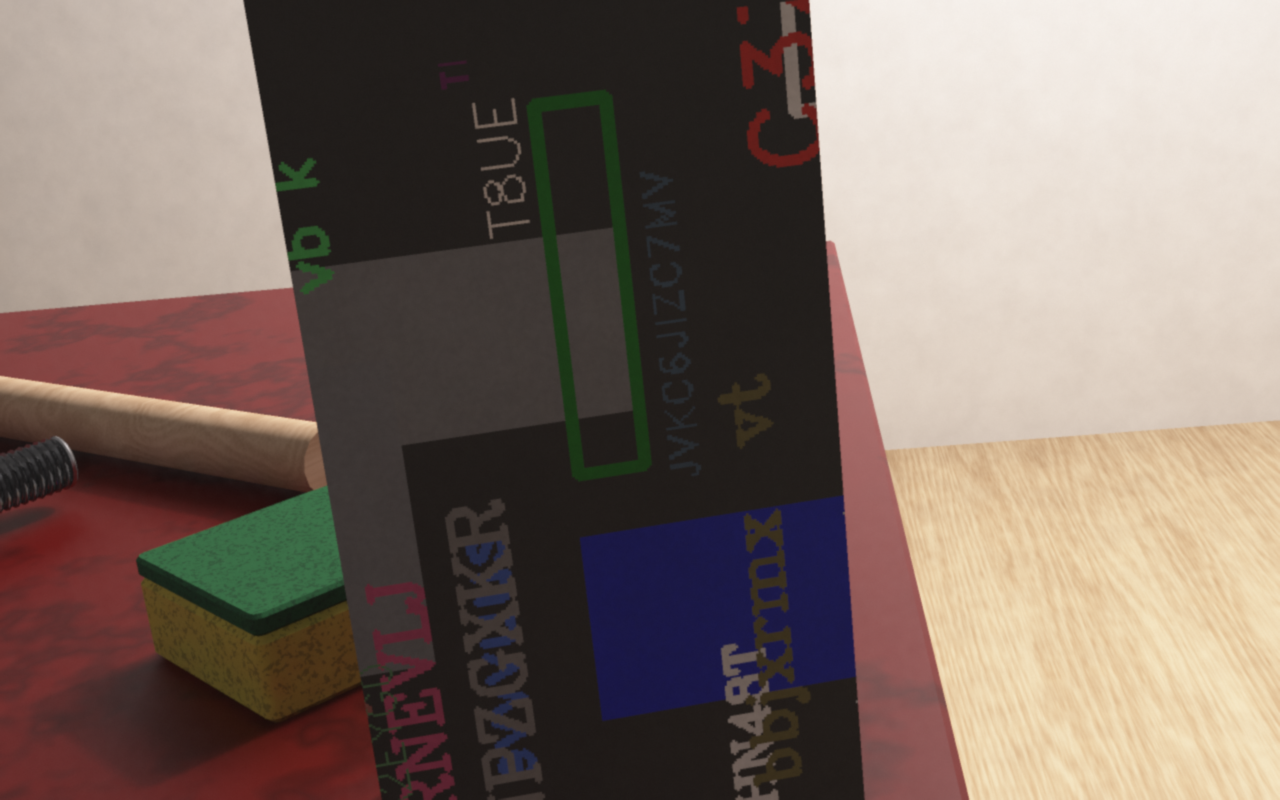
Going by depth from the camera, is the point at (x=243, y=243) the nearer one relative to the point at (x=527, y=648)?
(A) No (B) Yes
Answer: A
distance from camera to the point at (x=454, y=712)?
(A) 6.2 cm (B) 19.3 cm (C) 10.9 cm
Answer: B
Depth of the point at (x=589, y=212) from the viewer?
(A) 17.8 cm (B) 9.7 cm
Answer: A
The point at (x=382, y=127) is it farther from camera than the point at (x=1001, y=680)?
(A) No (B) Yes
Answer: A
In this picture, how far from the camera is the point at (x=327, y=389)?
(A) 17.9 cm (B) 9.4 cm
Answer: A
